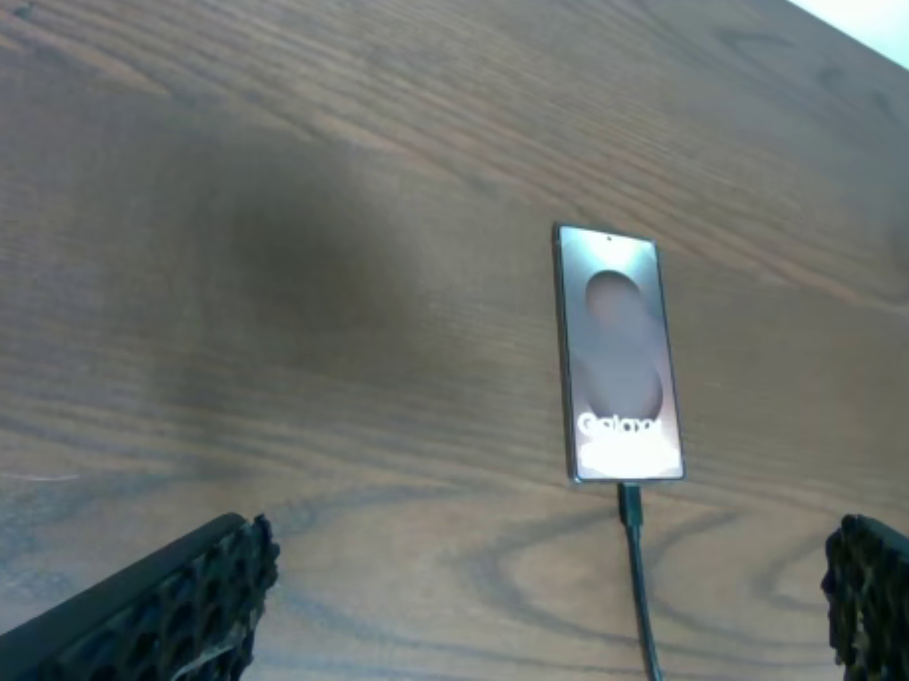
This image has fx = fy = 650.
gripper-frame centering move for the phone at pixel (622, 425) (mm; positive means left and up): (-42, -150)
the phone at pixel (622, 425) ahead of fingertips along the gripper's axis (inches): 9.7
